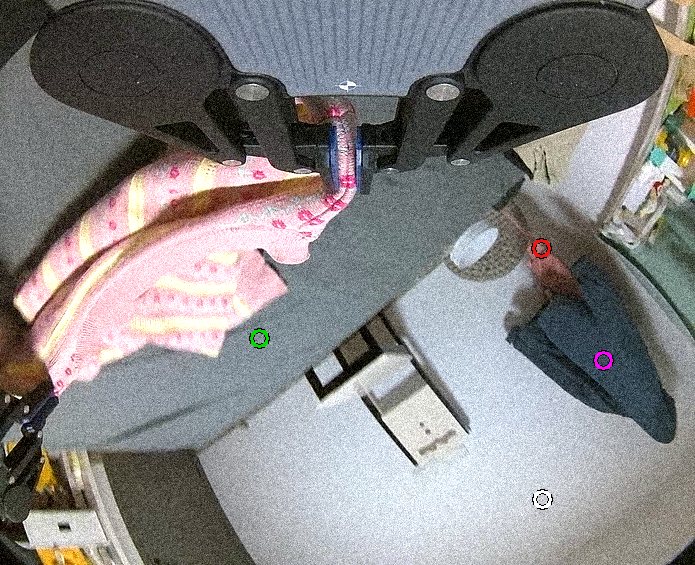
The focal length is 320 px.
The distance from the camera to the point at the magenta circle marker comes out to 3.0 feet.
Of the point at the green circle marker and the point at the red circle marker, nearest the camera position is the point at the green circle marker.
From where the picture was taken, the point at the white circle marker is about 3.6 feet away.
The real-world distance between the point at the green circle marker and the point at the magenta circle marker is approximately 4.0 feet.
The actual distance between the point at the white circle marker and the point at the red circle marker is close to 4.1 feet.
